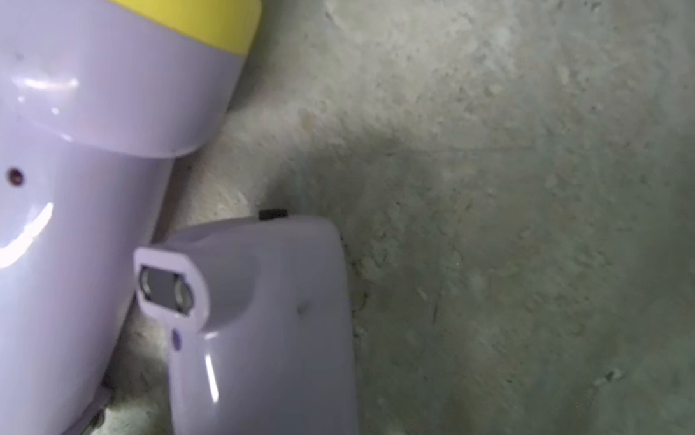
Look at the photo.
Give me the range from the camera to the spot at (525, 165). Tell me briefly.
Answer: From where the picture was taken, the spot at (525, 165) is about 0.091 m away.
Give me the range from the camera to the spot at (296, 56). Tell me briefly.
Answer: From where the picture was taken, the spot at (296, 56) is about 0.097 m away.
Give me the range from the camera to the spot at (54, 339). Tell me briefly.
Answer: From where the picture was taken, the spot at (54, 339) is about 0.092 m away.
Give me the range from the camera to the spot at (657, 421). Tell me briefly.
Answer: From where the picture was taken, the spot at (657, 421) is about 0.093 m away.
